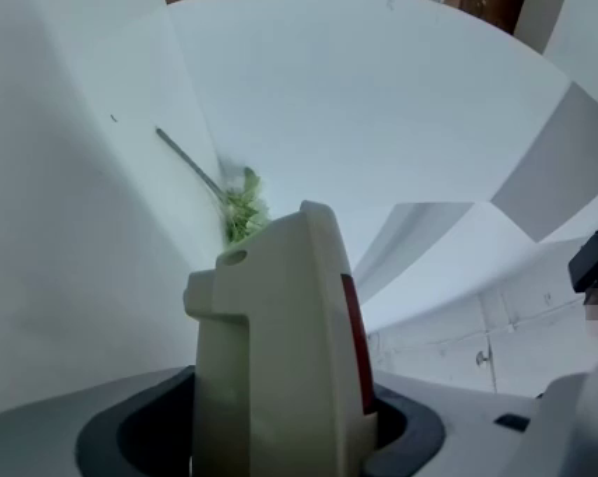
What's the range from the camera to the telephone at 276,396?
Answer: 2.4 inches
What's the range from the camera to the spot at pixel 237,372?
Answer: 2.8 inches
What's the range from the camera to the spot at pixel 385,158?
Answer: 15.0 inches
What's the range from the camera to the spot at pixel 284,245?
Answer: 3.2 inches
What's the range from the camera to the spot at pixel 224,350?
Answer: 3.0 inches
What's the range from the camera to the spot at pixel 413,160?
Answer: 15.1 inches
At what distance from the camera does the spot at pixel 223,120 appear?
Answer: 11.6 inches
